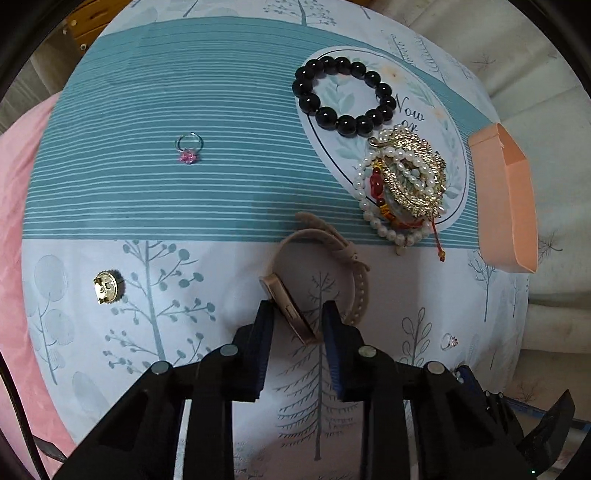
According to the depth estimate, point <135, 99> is 11.4 cm from the camera.
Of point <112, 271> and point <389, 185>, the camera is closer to point <112, 271>.
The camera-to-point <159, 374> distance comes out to 6.0 cm.
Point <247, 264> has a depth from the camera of 12.8 cm.
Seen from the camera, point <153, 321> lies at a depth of 10.9 cm.
